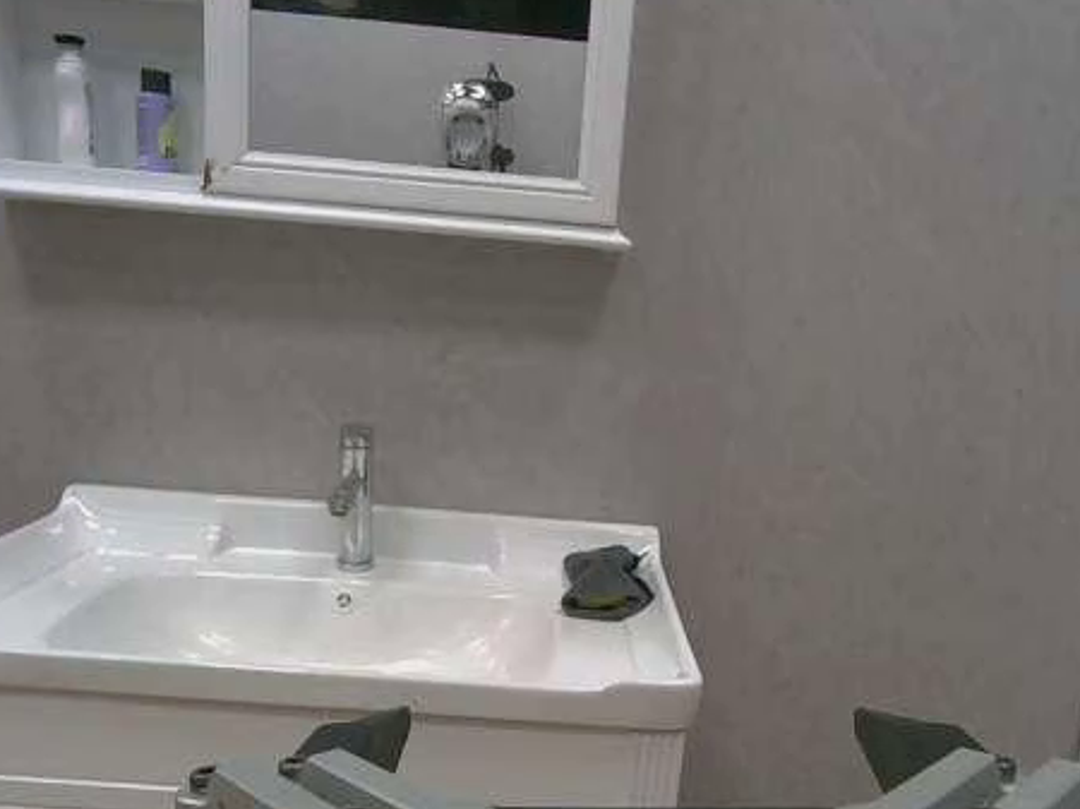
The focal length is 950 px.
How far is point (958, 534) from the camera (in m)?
1.323
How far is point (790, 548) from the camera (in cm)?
133.6
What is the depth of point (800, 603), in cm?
135.6
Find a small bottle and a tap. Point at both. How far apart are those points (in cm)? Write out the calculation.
Small bottle: at (75, 97), depth ≈ 110.5 cm
Tap: at (351, 493), depth ≈ 116.6 cm
Gap in the image plane ≈ 56.2 cm
Depth gap = 116.6 - 110.5 = 6.1 cm
Total distance = √(gap in the image plane² + depth gap²) = √(56.2² + 6.1²) = 56.5 cm
